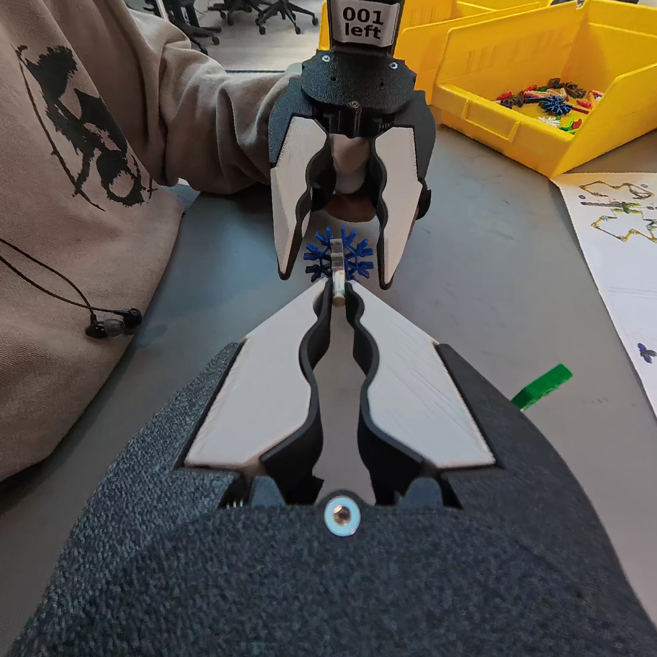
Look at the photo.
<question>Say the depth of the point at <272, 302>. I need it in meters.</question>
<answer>About 0.267 m.</answer>
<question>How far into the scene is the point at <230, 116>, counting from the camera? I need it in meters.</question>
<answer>It's 0.315 m away.</answer>
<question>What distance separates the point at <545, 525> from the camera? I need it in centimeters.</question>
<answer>Estimated at 5.4 cm.</answer>
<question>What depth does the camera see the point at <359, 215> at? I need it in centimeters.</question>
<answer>The camera is 25.9 cm from the point at <359, 215>.</answer>
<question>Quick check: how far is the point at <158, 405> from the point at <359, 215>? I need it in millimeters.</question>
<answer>Roughly 209 mm in a straight line.</answer>
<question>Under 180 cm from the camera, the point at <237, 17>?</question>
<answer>no</answer>
